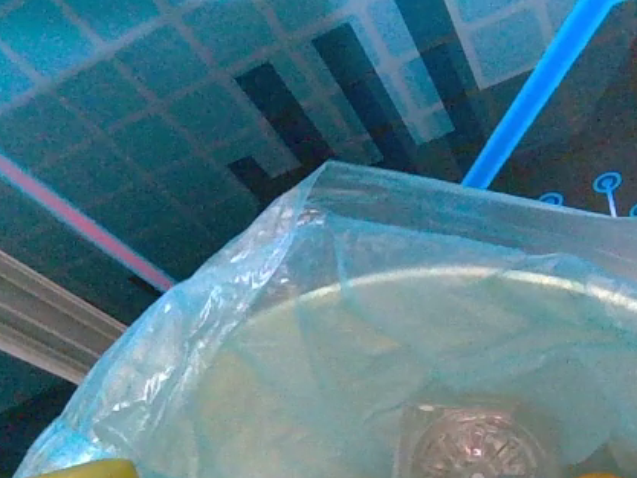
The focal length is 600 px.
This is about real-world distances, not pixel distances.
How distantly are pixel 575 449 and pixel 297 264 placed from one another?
0.11 m

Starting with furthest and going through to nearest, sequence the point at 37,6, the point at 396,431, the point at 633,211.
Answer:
the point at 633,211
the point at 37,6
the point at 396,431

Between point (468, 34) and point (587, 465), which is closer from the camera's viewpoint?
point (587, 465)

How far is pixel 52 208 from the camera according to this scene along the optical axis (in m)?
0.37

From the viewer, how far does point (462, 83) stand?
0.30 metres

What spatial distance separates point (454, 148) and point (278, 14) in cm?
12.4

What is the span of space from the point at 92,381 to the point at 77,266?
0.812 ft

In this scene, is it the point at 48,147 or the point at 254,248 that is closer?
the point at 254,248

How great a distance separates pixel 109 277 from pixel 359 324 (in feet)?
0.92

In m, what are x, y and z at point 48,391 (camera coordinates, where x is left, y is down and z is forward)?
(0.186, 0.106, 0.423)

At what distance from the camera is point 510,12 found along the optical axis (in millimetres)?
275

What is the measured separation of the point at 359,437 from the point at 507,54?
7.79 inches

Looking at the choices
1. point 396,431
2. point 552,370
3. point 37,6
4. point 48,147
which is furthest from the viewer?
point 48,147

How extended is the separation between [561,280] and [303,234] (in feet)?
0.24

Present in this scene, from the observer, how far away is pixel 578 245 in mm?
141

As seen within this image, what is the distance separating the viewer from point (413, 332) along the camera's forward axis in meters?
0.18

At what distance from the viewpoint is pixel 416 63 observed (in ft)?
0.97

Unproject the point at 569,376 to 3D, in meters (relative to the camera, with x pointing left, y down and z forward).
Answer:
(-0.071, 0.039, 0.161)

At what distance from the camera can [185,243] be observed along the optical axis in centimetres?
39.5

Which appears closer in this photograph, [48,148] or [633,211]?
[48,148]

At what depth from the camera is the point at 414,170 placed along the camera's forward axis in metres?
0.35

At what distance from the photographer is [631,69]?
0.30m

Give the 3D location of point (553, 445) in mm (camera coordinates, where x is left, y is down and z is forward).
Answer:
(-79, 69, 188)
